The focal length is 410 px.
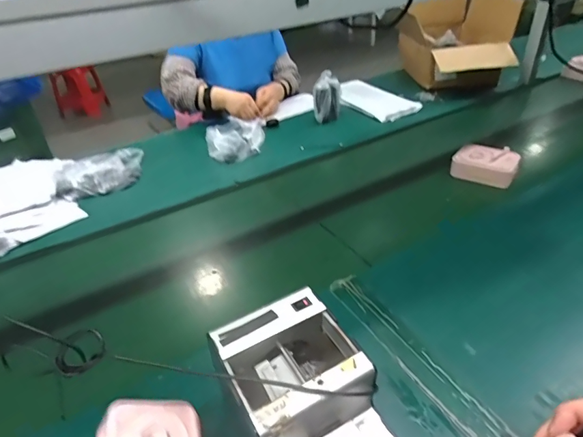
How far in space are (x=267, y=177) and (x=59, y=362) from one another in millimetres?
697

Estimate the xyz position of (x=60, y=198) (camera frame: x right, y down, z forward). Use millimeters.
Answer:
(-522, -45, 926)

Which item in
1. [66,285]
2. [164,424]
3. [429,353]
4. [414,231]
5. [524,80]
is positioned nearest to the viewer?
[164,424]

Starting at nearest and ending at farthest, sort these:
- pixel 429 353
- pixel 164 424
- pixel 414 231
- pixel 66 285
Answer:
pixel 164 424
pixel 429 353
pixel 66 285
pixel 414 231

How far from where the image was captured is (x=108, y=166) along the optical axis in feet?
3.283

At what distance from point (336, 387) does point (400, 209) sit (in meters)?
0.739

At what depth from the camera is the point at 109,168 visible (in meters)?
0.995

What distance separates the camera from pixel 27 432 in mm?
495

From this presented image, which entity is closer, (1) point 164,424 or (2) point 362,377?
(2) point 362,377

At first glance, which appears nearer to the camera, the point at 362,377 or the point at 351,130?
the point at 362,377

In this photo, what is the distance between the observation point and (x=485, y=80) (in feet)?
4.507

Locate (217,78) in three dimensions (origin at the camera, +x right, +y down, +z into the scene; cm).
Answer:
(-25.0, -47.4, 138.4)

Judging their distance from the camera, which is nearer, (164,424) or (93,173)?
(164,424)

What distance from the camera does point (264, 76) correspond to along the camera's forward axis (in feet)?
4.725

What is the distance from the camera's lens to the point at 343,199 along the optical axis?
1102 mm

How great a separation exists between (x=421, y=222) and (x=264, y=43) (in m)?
0.795

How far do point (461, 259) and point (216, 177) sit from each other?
63.5cm

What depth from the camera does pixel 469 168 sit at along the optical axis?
2.967ft

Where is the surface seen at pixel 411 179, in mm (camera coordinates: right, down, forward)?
(294, -96, 1007)

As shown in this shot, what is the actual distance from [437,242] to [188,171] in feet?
2.152

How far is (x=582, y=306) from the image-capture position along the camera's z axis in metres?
0.812

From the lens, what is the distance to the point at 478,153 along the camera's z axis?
928 mm

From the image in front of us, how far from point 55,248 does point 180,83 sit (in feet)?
2.110
